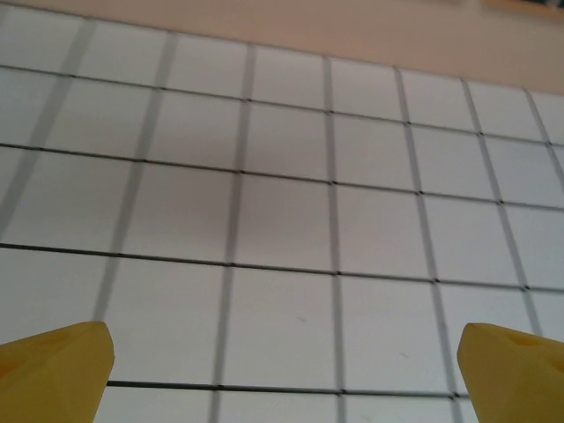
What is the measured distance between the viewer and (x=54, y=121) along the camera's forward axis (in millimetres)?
353

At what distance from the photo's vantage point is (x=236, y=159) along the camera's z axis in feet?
1.20

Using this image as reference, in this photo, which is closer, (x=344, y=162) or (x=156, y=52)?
(x=344, y=162)

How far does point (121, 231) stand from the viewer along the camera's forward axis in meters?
0.31

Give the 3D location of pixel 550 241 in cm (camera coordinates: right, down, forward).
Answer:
(30.1, 3.1, 38.4)

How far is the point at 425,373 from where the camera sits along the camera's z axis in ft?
0.98

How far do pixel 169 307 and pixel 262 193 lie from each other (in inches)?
5.45

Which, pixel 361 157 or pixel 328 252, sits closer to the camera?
pixel 328 252

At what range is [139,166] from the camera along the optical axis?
345 mm

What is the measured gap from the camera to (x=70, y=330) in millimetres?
84

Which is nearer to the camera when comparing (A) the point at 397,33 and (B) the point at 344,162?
(B) the point at 344,162

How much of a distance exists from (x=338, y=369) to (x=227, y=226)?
0.16m

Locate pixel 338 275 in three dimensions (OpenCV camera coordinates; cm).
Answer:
(5.5, 5.8, 32.7)

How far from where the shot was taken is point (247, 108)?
1.313ft

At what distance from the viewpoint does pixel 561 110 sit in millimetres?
491

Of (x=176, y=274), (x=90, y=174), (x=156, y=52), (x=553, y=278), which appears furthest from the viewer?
(x=156, y=52)

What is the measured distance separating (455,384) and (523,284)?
0.14 m

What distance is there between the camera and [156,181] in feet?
1.12

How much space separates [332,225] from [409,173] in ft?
0.39

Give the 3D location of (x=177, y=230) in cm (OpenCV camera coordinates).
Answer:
(-9.5, 1.6, 32.2)

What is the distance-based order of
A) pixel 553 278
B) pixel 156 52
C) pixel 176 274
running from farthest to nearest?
pixel 156 52
pixel 553 278
pixel 176 274

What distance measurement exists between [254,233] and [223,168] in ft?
0.26

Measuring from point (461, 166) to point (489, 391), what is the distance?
1.257 ft
